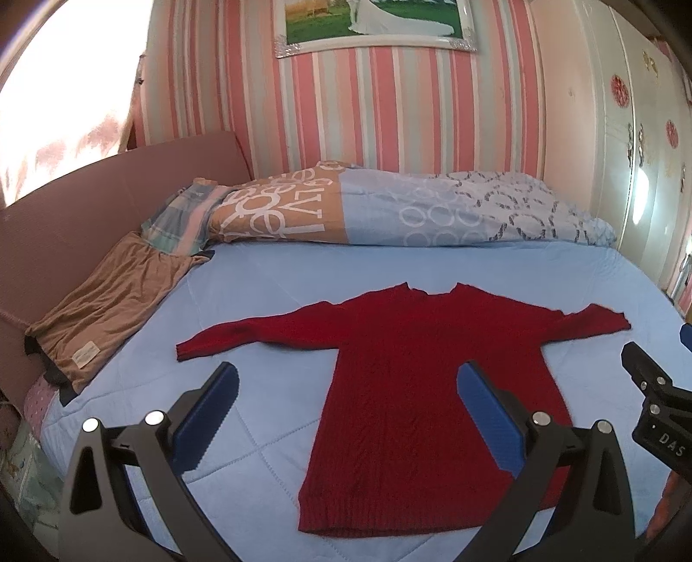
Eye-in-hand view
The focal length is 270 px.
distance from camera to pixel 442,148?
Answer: Somewhere near 5.1ft.
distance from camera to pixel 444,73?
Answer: Somewhere near 4.1ft.
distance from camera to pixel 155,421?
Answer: Somewhere near 0.2ft.
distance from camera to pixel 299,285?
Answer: Somewhere near 2.4ft.
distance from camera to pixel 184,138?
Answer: Somewhere near 3.8ft.
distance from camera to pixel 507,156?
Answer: Somewhere near 4.8ft.
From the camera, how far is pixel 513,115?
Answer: The depth is 4.2ft.
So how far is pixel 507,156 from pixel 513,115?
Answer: 1.1ft or so.
